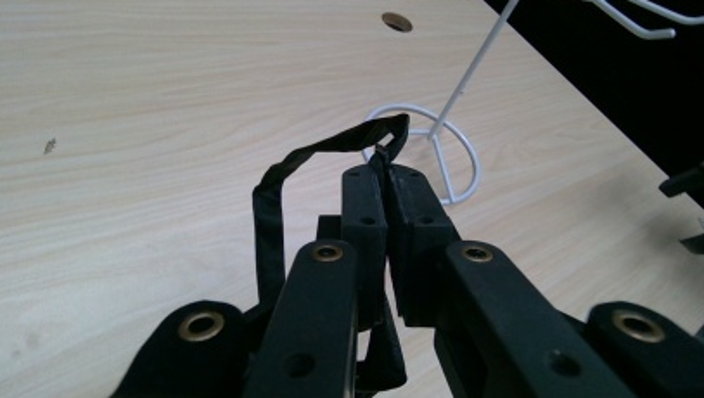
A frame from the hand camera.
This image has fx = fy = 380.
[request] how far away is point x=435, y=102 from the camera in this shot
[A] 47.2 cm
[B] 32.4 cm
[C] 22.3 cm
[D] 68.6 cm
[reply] A
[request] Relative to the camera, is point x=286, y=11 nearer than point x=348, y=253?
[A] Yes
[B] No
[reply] B
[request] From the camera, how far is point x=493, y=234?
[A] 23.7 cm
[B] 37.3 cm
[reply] B
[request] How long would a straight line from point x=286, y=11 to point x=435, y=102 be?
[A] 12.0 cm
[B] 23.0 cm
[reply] B
